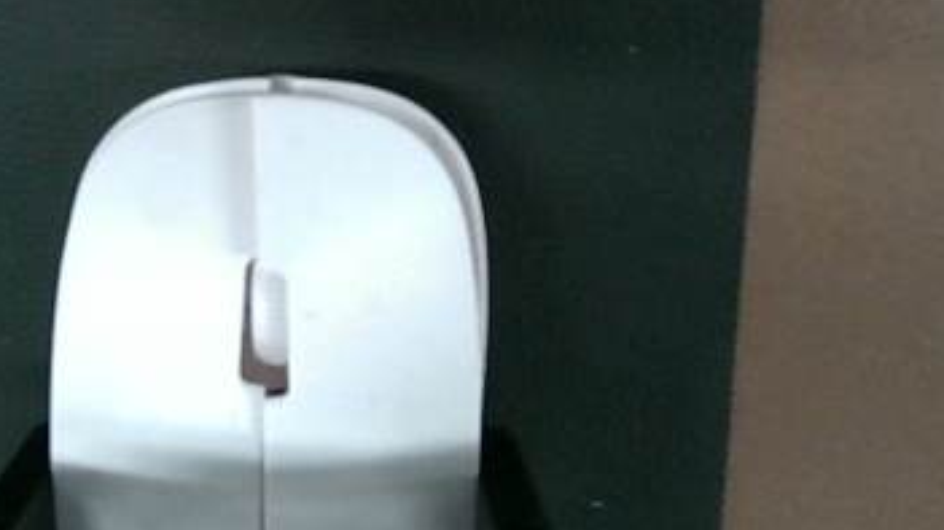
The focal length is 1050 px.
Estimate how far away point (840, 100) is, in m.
0.151
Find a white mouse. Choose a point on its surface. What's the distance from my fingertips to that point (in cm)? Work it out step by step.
Where the fingertips would meet: pixel (271, 513), depth ≈ 16.4 cm
White mouse: pixel (264, 415), depth ≈ 13.0 cm
Ahead = object depth - fingertip depth = 13.0 - 16.4 = -3.4 cm
Right of the fingertips ≈ 0.1 cm
Down from the fingertips ≈ -2.5 cm
Distance = √(ahead² + right² + down²) = √((-3.4)² + 0.1² + (-2.5)²) = 4.2 cm
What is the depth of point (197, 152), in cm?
12.8
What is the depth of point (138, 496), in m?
0.133
